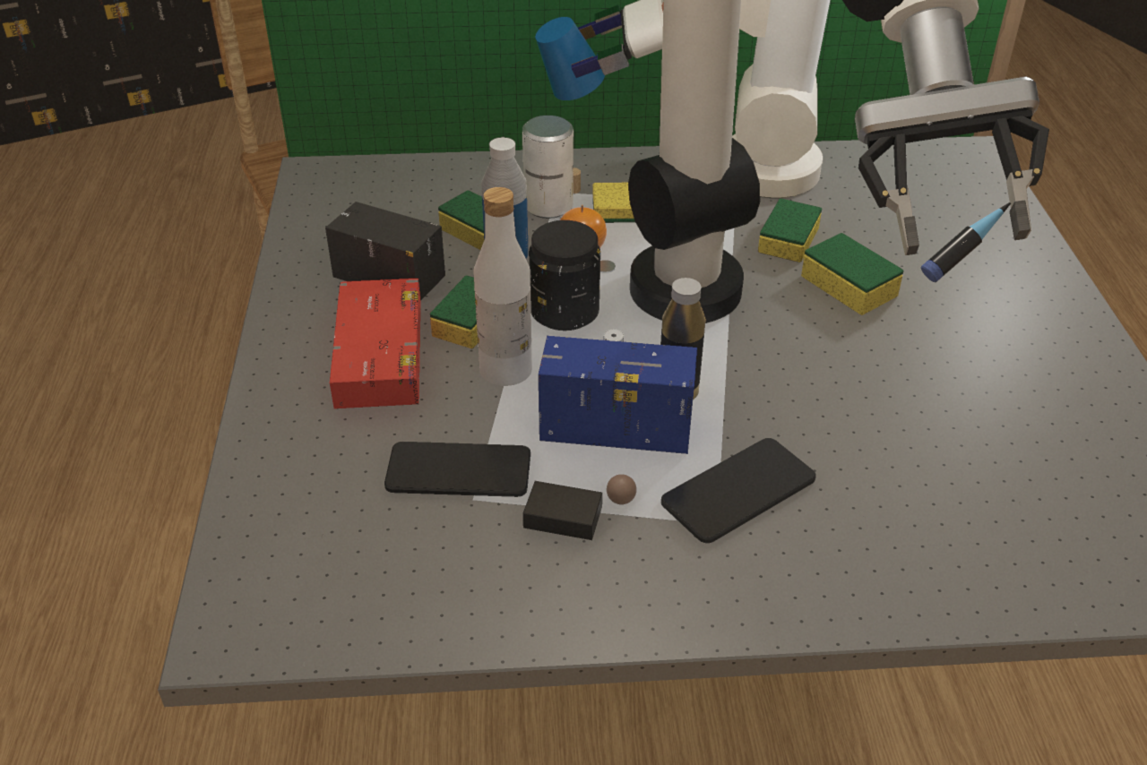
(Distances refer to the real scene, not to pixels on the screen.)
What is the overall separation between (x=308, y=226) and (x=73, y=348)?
139.9 centimetres

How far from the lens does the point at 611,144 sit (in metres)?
1.848

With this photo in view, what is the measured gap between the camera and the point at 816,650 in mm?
1064

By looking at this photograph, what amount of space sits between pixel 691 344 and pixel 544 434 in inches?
7.18

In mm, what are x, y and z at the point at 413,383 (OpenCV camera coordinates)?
(-174, 1, 1292)

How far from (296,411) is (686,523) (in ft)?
1.473

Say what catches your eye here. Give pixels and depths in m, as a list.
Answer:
- phone (737,490): 1.203 m
- box (563,510): 1.162 m

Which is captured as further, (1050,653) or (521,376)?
(521,376)

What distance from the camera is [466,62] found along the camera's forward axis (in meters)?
1.743

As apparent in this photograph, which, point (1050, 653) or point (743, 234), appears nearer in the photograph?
point (1050, 653)

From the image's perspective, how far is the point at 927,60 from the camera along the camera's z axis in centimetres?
101.0

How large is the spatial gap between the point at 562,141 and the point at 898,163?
60.4 centimetres

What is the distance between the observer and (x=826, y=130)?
1857 millimetres

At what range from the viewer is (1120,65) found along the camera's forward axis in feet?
12.584

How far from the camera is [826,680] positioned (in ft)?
6.720

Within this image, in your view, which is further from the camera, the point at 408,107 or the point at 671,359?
the point at 408,107

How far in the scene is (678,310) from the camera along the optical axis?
1243 millimetres

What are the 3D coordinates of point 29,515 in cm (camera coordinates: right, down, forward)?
(-106.7, 26.1, 233.2)
